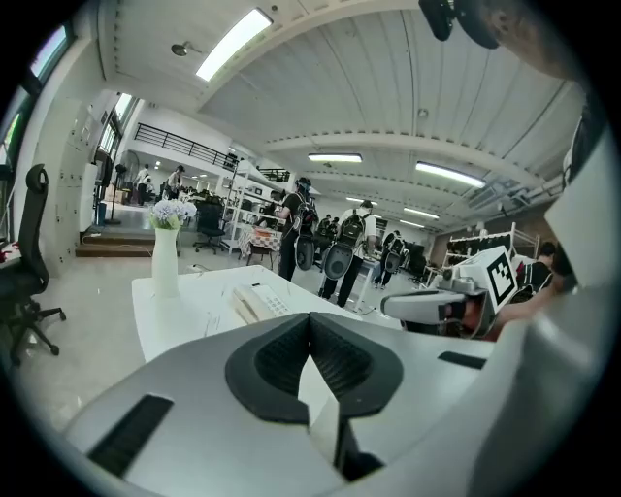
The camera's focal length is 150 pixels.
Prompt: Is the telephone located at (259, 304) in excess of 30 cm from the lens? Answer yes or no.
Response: Yes

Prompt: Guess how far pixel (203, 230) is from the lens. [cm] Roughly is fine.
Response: Approx. 248 cm

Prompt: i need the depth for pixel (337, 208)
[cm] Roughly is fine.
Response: Approx. 481 cm

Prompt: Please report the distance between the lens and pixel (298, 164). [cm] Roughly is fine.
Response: Approx. 427 cm

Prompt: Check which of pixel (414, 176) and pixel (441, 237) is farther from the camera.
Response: Pixel (441, 237)

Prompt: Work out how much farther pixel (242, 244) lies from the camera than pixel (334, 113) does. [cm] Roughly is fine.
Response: Approx. 78 cm

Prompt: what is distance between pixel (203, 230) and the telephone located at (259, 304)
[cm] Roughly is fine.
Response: Approx. 282 cm

